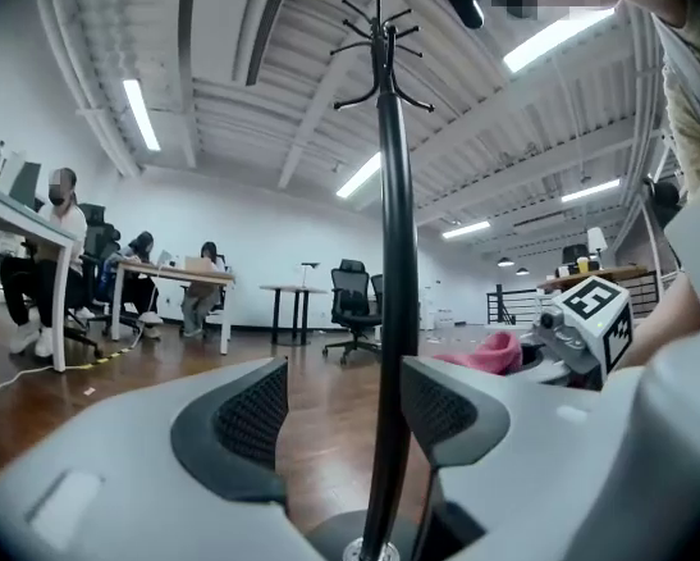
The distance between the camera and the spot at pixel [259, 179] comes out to 3.00 m.
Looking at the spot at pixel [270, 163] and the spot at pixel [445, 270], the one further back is the spot at pixel [445, 270].
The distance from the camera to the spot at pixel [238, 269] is 2.82 m.
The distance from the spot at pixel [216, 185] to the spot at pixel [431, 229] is 5.34 m.
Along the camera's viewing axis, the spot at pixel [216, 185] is 2.63 m out.
